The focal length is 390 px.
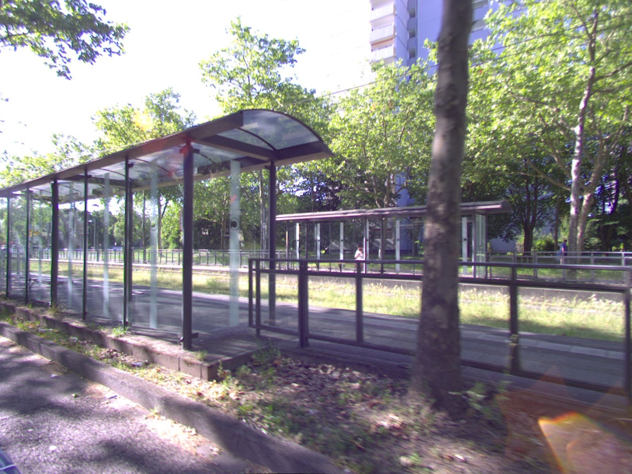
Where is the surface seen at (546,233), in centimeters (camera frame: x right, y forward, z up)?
(2577, 4618, 36)

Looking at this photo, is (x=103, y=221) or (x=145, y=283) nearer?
(x=103, y=221)

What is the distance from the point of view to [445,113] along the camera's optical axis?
9.53ft

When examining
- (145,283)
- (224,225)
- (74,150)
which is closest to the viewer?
(145,283)

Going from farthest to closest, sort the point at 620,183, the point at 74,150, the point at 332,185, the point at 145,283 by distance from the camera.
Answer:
1. the point at 332,185
2. the point at 74,150
3. the point at 620,183
4. the point at 145,283

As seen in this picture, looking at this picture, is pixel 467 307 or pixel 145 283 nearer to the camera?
pixel 467 307

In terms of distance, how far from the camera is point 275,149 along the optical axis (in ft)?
18.0

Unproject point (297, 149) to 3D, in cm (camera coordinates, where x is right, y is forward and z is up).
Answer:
(-26, 535, 116)

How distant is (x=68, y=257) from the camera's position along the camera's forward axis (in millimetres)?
6333

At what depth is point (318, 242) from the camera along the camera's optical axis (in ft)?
61.5

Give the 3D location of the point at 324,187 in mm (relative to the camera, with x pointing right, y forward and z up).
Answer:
(958, 46115, 5572)

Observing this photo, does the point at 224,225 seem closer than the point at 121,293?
No

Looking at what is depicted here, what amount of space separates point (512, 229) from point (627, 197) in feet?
60.1

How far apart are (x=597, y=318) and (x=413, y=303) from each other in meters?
3.26

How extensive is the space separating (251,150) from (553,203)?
3934 centimetres

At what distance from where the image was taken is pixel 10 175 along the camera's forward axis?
41.4 metres

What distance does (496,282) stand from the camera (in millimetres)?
12606

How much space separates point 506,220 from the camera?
38.9 metres

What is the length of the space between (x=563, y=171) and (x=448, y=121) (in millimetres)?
28123

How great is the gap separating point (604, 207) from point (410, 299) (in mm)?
26977

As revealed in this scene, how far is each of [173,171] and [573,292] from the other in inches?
388

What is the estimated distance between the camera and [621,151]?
25397mm

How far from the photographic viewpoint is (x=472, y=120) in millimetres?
2828
